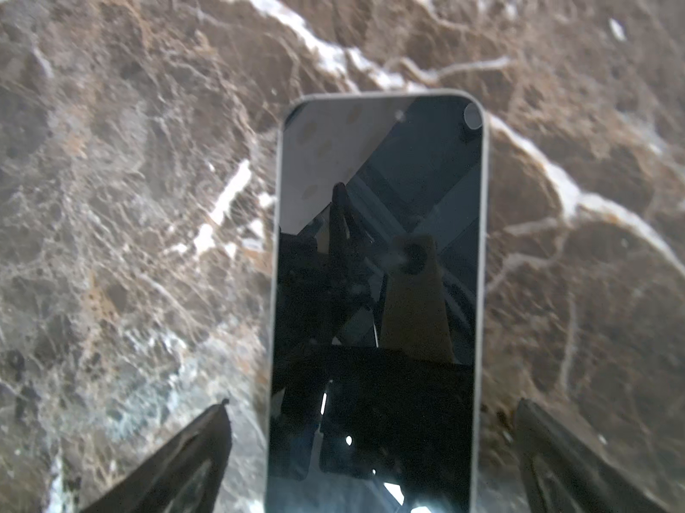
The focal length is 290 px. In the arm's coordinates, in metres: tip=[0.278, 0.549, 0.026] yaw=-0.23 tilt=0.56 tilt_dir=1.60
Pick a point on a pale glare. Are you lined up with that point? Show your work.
Pale glare: pixel (393, 488)
Going straight down, the gripper lands at: (372, 408)
Offset right in the picture ≈ 0.007 m
Offset up in the picture ≈ -0.025 m
Picture right, in the arm's axes = (cos(yaw), sin(yaw)) = (cos(-0.23), sin(-0.23)) = (0.974, -0.228)
Picture up, in the arm's axes = (-sin(yaw), cos(yaw)) = (0.228, 0.974)
Move = offset right · picture right + offset up · picture up = 0.007 · (0.974, -0.228) + (-0.025) · (0.228, 0.974) = (0.001, -0.026) m
Goal = tip + move = (0.278, 0.549) + (0.001, -0.026) = (0.279, 0.523) m
Distance to move = √(0.001² + (-0.026)²) = 0.026 m
Lined up (within 0.02 m)? 0.026 ≥ 0.02, so no
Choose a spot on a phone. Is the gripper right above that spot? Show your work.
Phone: pixel (348, 469)
Going straight down, the gripper lands at: (372, 408)
Offset right in the picture ≈ -0.009 m
Offset up in the picture ≈ -0.020 m
Picture right, in the arm's axes = (cos(yaw), sin(yaw)) = (cos(-0.23), sin(-0.23)) = (0.974, -0.228)
Picture up, in the arm's axes = (-sin(yaw), cos(yaw)) = (0.228, 0.974)
Move = offset right · picture right + offset up · picture up = -0.009 · (0.974, -0.228) + (-0.020) · (0.228, 0.974) = (-0.013, -0.017) m
Goal = tip + move = (0.278, 0.549) + (-0.013, -0.017) = (0.265, 0.532) m
Distance to move = √((-0.013)² + (-0.017)²) = 0.021 m
Lined up (within 0.02 m)? 0.021 ≥ 0.02, so no
